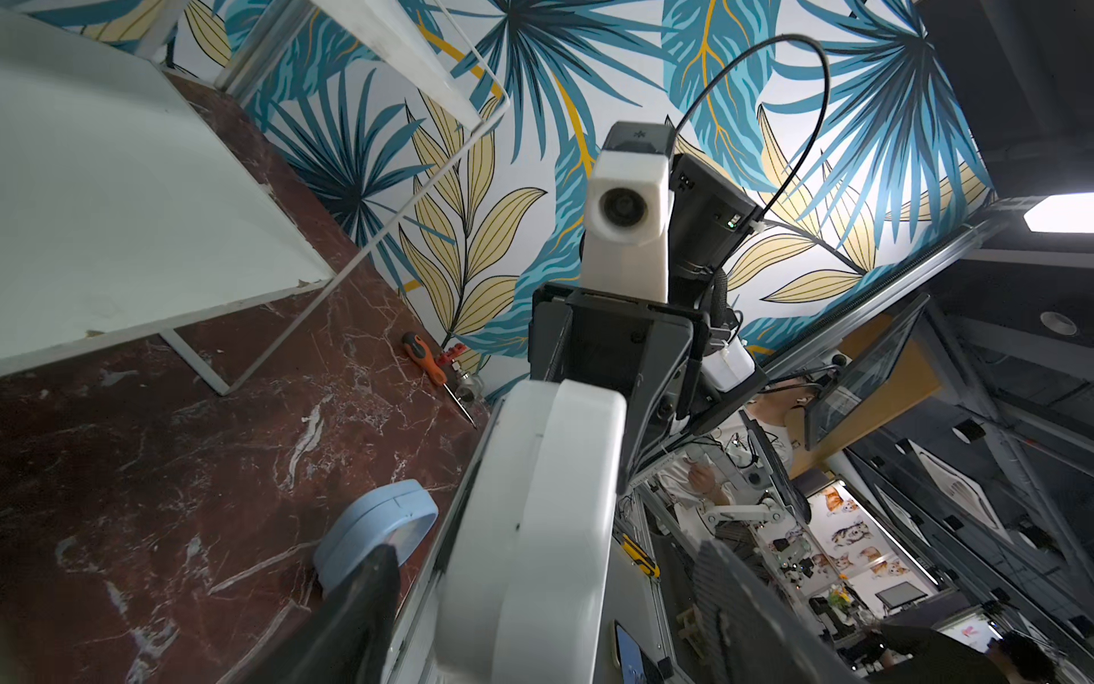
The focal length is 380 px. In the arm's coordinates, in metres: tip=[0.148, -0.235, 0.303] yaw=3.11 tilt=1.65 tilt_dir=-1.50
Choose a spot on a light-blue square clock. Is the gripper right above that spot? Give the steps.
Light-blue square clock: at (378, 526)
Spot straight below the gripper: (546, 557)
Gap right in the image ≈ 0.034 m (measured parallel to the ground, though from here the point appears left of the landing spot)
Gap up in the image ≈ 0.174 m
Image right, in the arm's axes = (cos(yaw), sin(yaw)) = (cos(3.11), sin(3.11)) = (-1.000, 0.032)
Image up, in the arm's axes = (-sin(yaw), cos(yaw)) = (-0.032, -1.000)
Move = gap right × image right + gap up × image up = 0.034 × (-1.000, 0.032) + 0.174 × (-0.032, -1.000) = (-0.040, -0.173) m
Target = tip + move = (0.148, -0.235) + (-0.040, -0.173) = (0.108, -0.408) m
Length of the move = √((-0.040)² + (-0.173)²) = 0.178 m
Lined up (within 0.02 m)? 0.178 ≥ 0.02, so no
